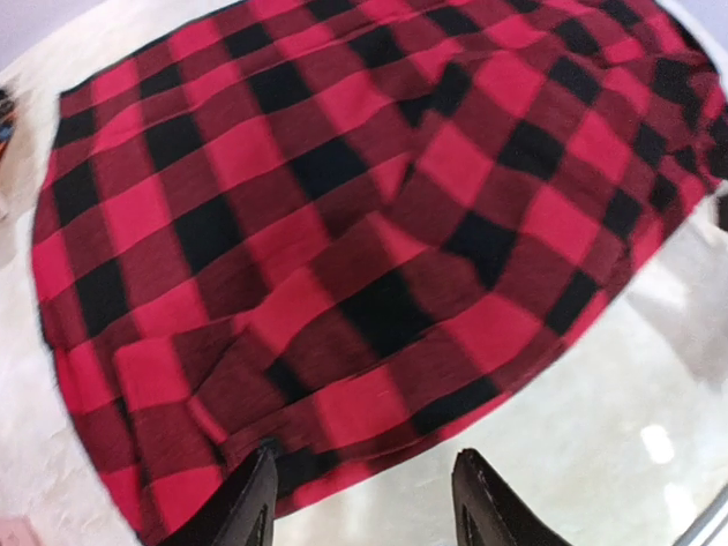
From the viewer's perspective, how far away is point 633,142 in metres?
0.218

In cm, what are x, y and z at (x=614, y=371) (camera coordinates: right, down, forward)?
(15.1, 6.0, 19.9)

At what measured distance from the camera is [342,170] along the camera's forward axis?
0.744ft

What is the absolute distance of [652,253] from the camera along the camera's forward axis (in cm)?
20.6

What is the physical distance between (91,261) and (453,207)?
0.743ft

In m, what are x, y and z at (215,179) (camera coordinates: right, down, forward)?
(-0.092, -0.058, 0.227)

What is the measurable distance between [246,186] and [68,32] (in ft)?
1.153

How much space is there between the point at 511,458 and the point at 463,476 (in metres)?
0.128

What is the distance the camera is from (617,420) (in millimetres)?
190

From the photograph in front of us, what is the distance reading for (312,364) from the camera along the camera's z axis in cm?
17.9

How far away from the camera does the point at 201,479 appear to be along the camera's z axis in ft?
0.577

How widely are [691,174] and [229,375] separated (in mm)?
341

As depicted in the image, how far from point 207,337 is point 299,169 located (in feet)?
0.369

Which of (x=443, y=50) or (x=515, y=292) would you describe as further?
(x=443, y=50)

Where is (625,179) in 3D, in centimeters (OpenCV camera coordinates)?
(16.8, -5.9, 20.8)

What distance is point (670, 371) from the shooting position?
0.197m

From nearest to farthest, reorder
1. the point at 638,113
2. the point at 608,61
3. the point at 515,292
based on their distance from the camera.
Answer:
the point at 515,292
the point at 638,113
the point at 608,61

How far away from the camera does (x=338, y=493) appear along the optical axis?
18.2cm

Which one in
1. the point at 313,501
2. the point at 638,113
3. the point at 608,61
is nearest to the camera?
the point at 313,501

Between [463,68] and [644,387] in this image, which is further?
[463,68]

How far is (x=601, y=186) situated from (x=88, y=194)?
32.9cm

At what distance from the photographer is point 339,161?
23.0cm

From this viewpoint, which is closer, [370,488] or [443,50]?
[370,488]
